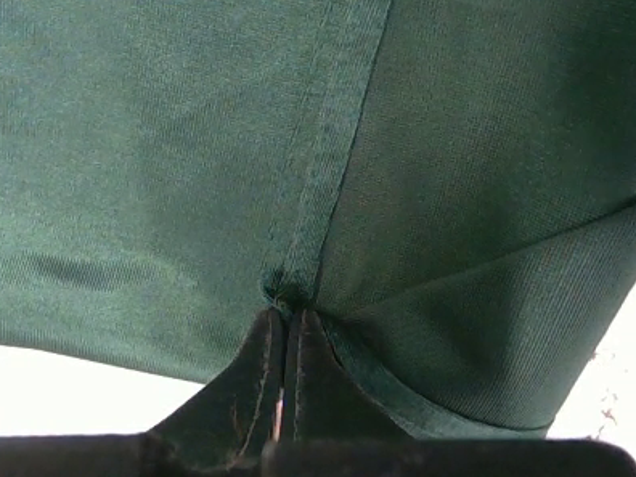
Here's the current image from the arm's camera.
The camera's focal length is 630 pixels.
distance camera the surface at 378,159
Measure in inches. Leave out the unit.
5.2

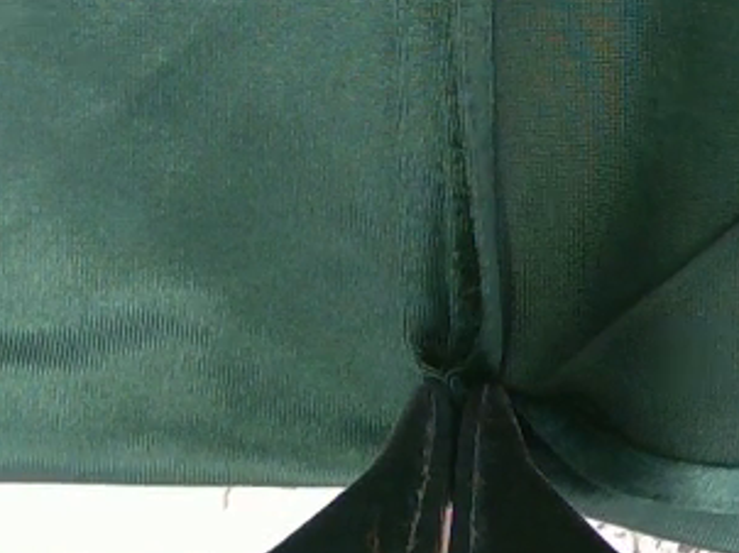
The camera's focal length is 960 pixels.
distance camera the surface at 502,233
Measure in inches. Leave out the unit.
5.3

